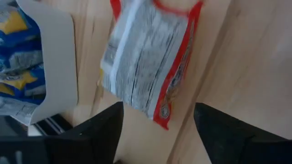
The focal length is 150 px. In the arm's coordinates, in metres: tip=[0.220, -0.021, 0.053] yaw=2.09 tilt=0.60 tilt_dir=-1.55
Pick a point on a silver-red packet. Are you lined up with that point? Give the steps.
Silver-red packet: at (146, 59)
Spot straight below the gripper: (186, 97)
Gap right in the picture ≈ -0.026 m
Gap up in the picture ≈ 0.040 m
Picture right, in the arm's axes = (cos(yaw), sin(yaw)) = (cos(2.09), sin(2.09)) = (-0.496, 0.868)
Picture up, in the arm's axes = (-sin(yaw), cos(yaw)) = (-0.868, -0.496)
Move = gap right * picture right + gap up * picture up = -0.026 * (-0.496, 0.868) + 0.040 * (-0.868, -0.496) = (-0.022, -0.042) m
Goal = tip + move = (0.220, -0.021) + (-0.022, -0.042) = (0.198, -0.063) m
Distance to move = sqrt((-0.022)^2 + (-0.042)^2) = 0.047 m
Lined up (within 0.02 m)? 0.047 >= 0.02, so no
